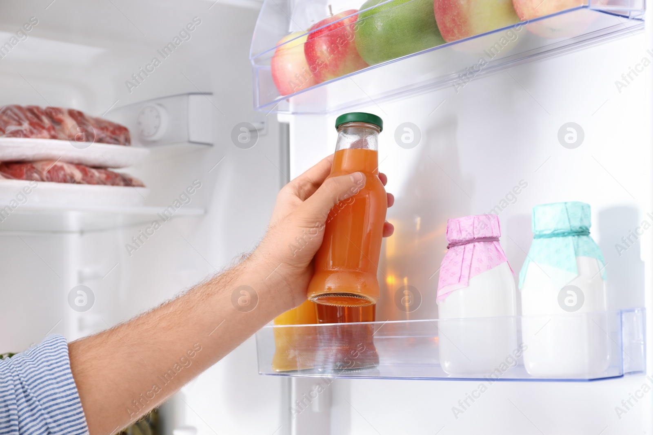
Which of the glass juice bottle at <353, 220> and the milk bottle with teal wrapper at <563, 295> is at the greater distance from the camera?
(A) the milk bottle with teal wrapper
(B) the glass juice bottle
(B) the glass juice bottle
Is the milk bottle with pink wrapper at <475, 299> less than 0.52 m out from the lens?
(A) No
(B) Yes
(A) No
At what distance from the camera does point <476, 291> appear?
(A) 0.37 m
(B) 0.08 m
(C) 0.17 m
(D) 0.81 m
(D) 0.81 m
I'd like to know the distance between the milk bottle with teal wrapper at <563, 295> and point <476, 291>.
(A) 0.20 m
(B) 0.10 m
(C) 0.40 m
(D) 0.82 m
(B) 0.10 m
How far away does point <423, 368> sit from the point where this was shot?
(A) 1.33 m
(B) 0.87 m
(B) 0.87 m
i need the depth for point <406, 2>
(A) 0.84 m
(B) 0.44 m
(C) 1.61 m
(A) 0.84 m
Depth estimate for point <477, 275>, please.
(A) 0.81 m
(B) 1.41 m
(A) 0.81 m
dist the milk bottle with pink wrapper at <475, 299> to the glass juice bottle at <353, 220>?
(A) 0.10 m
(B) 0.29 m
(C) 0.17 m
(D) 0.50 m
(C) 0.17 m
